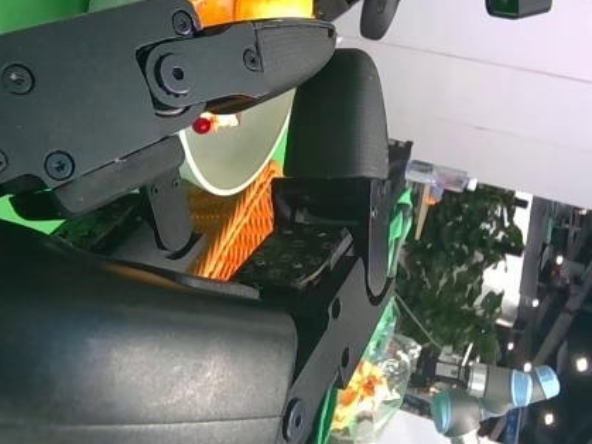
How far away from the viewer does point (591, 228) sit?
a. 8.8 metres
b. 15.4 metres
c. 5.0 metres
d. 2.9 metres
c
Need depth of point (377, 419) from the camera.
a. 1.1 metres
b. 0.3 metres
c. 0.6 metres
a
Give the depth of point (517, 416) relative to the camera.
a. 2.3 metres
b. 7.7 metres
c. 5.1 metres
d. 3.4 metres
c
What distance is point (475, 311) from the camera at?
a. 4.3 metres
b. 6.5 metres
a
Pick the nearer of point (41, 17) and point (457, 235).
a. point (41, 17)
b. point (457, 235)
a
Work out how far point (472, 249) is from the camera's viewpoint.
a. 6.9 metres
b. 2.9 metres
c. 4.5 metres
c
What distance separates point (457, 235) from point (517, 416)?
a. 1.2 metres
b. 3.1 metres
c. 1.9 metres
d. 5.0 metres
c
